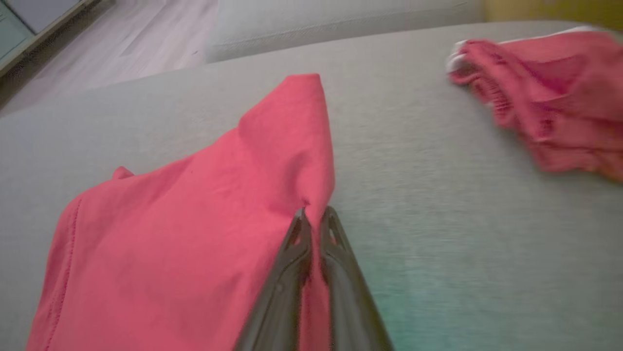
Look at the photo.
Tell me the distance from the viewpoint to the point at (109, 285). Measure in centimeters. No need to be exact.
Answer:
approx. 15 centimeters
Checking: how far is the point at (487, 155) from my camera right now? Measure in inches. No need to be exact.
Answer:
approx. 7 inches
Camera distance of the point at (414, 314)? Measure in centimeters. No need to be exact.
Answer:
approx. 13 centimeters
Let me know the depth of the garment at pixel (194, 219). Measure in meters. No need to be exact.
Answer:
approx. 0.16 meters
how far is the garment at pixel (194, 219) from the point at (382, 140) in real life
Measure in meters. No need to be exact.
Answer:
approx. 0.15 meters
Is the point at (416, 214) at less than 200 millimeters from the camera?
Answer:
yep
